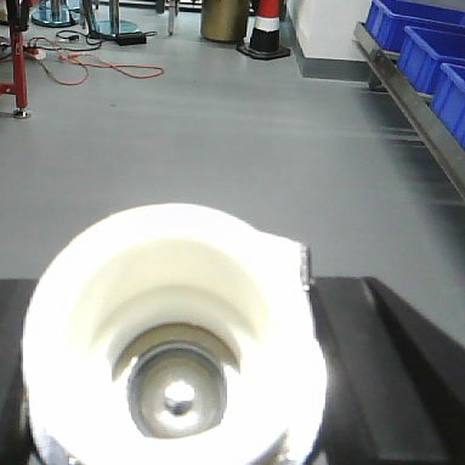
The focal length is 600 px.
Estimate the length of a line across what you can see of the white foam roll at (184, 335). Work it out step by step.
True size ≈ 4.6 cm
Edges: (23, 335), (313, 335)
Size in pixels = 313 - 23 = 290 px
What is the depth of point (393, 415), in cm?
8.1
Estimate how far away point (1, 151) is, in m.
2.34
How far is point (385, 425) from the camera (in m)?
0.08
